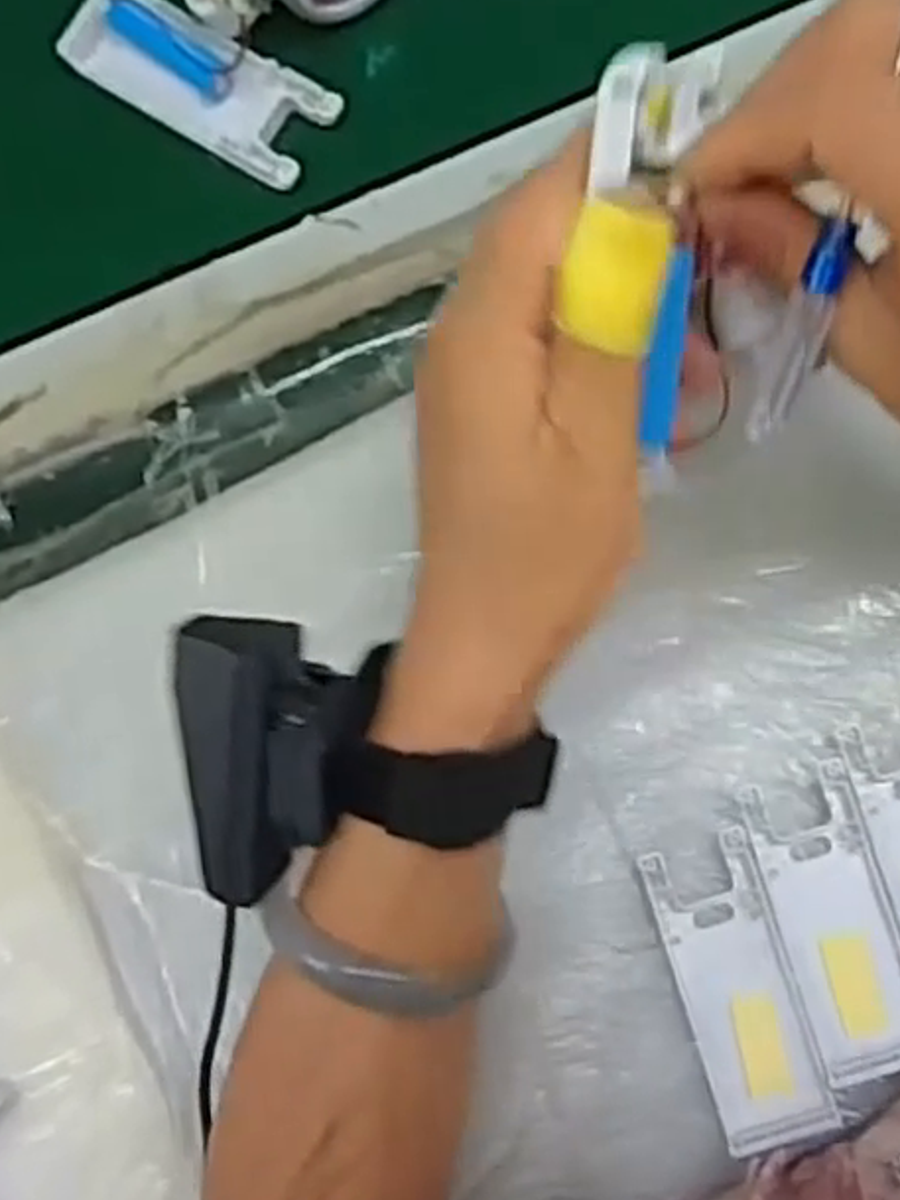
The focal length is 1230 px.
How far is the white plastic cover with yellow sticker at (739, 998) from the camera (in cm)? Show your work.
Opposite edges: (656, 852), (756, 1156)
Physical span ~ 10.9 cm
Span in the image = sqrt((756 - 656)**2 + (1156 - 852)**2) = 320 px
Distance = focal length * physical span / span in the image = 1230 * 10.9 / 320 = 41.9 cm
